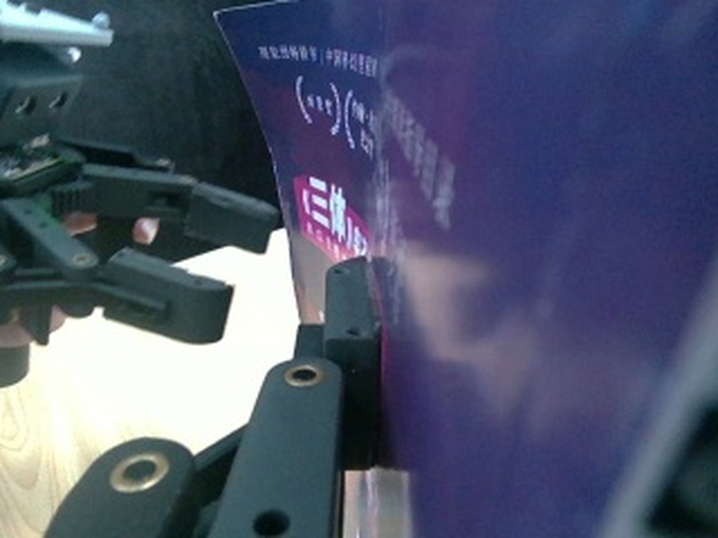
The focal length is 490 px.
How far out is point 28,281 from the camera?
14.5 cm

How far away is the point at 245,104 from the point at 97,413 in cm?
106.4

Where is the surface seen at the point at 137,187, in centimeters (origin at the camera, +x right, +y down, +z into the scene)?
(-9.7, -3.6, 21.2)

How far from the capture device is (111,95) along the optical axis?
3.475 feet

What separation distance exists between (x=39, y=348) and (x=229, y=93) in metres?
0.96

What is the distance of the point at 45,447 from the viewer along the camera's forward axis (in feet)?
1.04

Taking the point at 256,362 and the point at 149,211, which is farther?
the point at 256,362

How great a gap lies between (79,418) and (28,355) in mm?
139

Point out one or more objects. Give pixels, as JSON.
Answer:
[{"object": "cover", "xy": [548, 225]}]

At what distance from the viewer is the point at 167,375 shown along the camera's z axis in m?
0.38

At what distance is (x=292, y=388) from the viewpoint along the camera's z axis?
0.07m

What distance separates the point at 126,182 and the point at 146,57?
1037mm

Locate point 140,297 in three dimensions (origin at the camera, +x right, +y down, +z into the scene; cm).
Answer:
(-7.0, 0.9, 15.3)

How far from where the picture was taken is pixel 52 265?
0.489 ft

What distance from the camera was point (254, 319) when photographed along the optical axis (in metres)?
0.45

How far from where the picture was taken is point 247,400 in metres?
0.36

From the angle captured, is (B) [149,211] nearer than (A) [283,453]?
No

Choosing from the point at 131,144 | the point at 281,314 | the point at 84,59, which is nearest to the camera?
the point at 281,314
